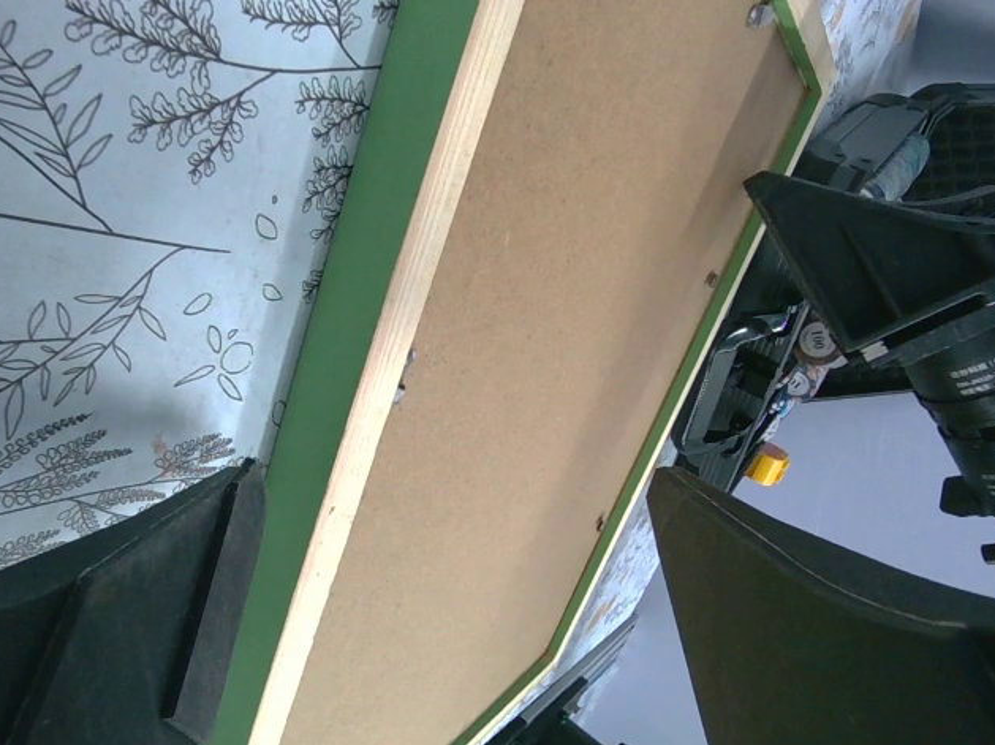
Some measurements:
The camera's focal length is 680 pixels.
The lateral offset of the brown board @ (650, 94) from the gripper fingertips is 2.5 in to the right.
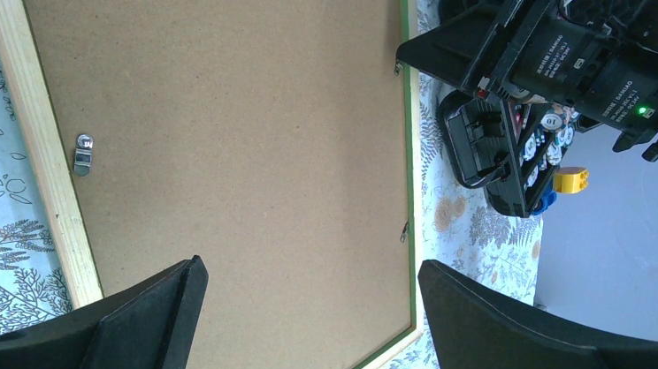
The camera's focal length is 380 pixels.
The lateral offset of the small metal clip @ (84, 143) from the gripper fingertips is 5.1 in to the left.
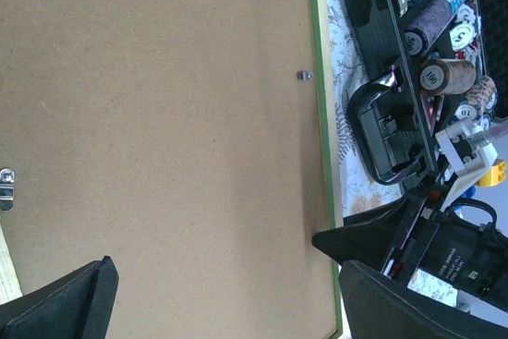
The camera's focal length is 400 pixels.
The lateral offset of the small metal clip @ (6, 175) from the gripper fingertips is 4.9 in to the left.
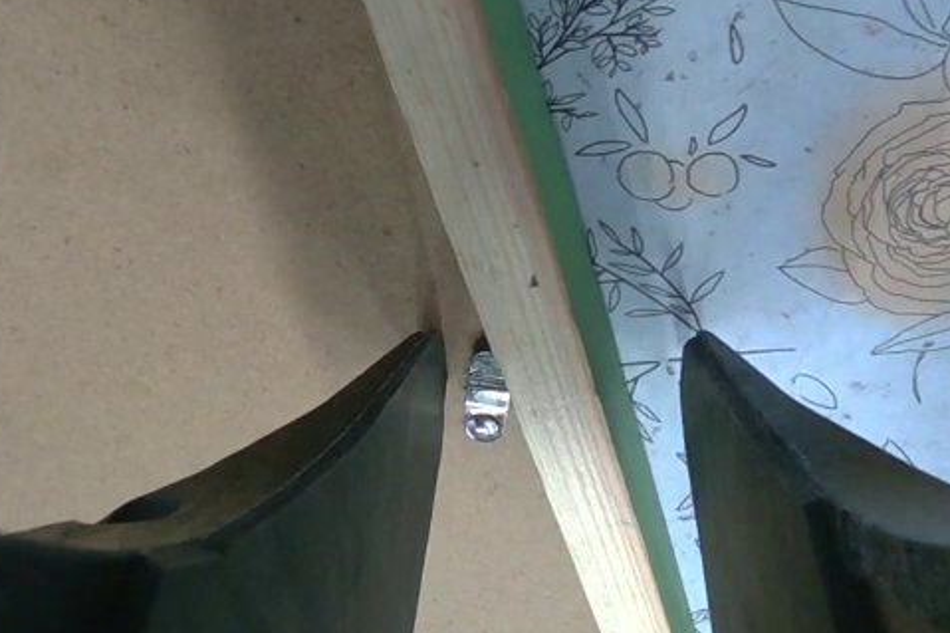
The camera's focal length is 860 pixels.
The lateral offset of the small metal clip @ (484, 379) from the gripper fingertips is 0.5 in to the left.
